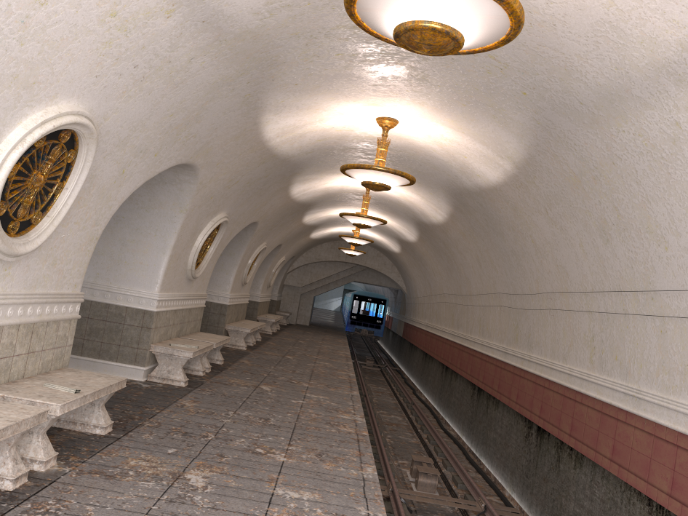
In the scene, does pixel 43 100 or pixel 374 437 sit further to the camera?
pixel 374 437

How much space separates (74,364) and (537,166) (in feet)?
21.8

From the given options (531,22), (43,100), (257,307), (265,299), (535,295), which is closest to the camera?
(43,100)

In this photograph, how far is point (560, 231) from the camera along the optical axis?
7932 mm

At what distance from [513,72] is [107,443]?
4.89m

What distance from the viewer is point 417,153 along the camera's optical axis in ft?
32.4

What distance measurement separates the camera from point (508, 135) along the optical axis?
7.20m

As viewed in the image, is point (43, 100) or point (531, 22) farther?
point (531, 22)

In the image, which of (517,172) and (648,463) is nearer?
(648,463)

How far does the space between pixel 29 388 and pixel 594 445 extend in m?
5.78

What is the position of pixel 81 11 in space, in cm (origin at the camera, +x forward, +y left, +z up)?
(386, 156, 147)

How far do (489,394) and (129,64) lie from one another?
9.71 meters

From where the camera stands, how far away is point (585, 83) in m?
5.22

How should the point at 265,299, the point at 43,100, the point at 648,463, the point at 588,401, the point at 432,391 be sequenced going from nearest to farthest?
the point at 43,100 → the point at 648,463 → the point at 588,401 → the point at 432,391 → the point at 265,299

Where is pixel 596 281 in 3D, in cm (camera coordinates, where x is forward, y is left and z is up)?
(735, -289, -27)

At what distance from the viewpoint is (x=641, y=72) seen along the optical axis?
180 inches

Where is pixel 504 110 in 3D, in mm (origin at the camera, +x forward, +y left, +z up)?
(6688, -1665, 1524)

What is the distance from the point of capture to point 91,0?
12.6ft

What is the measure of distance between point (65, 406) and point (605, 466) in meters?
5.39

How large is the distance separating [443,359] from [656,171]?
41.4ft

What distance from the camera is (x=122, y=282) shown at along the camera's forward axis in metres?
9.01

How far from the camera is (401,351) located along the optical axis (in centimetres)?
2839

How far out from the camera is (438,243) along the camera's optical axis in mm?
15601
